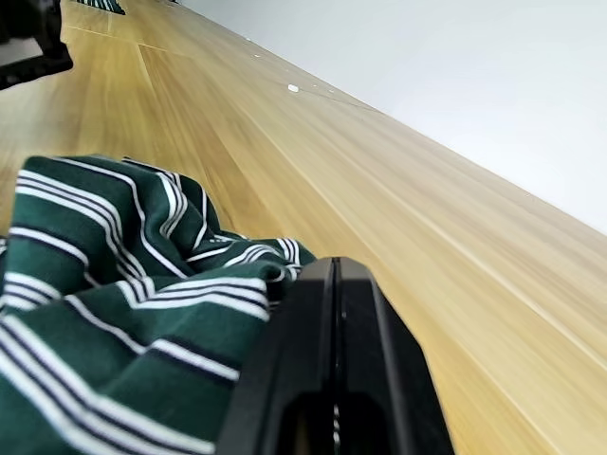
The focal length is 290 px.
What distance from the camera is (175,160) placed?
26.7 centimetres

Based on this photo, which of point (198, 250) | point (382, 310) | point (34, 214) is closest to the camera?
point (382, 310)

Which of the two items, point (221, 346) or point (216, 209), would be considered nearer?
point (221, 346)

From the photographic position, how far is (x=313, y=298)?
70 mm

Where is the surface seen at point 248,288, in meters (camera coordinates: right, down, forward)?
(-0.018, 0.013, 0.083)

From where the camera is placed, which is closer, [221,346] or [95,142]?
[221,346]

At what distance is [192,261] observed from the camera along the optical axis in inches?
5.54

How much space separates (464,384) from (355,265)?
0.141 meters

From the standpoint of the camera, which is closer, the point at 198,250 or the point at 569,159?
the point at 198,250

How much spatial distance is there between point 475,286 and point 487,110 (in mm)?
554

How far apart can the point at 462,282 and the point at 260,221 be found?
0.192 m

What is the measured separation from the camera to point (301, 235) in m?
0.238

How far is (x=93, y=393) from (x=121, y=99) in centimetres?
36.3

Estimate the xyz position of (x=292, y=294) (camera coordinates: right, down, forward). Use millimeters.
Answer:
(-4, 13, 70)

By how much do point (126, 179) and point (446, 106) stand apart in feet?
2.520

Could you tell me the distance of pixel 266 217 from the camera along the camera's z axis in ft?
0.798

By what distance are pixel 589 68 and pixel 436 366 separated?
65.4cm

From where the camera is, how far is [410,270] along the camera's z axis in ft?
0.837

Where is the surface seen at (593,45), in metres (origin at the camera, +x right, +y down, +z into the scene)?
(0.499, -0.350, 0.485)

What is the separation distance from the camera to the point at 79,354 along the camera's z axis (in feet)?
0.281

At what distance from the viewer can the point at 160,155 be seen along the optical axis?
0.265 metres

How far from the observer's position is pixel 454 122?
69.5 centimetres

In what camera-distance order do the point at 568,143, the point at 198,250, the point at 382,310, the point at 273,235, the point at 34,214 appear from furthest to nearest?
the point at 568,143
the point at 273,235
the point at 198,250
the point at 34,214
the point at 382,310
